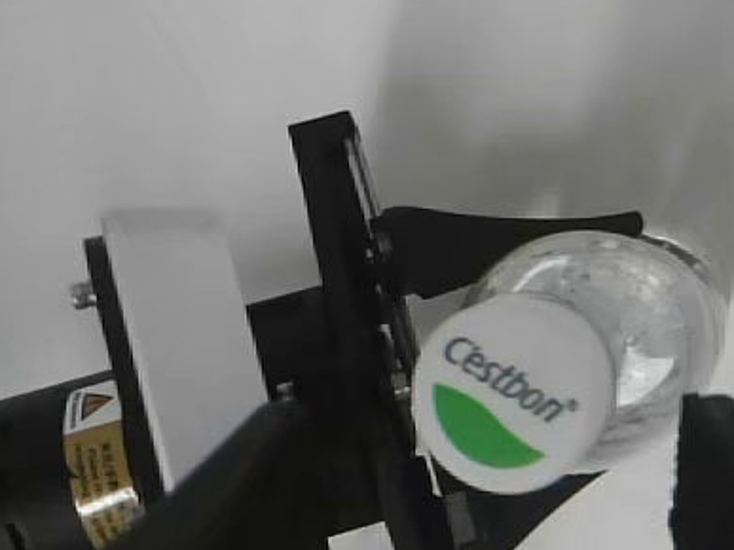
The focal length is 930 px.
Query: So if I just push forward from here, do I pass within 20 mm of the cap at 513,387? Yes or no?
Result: Yes
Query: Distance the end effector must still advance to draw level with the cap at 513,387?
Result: Approx. 1.3 in
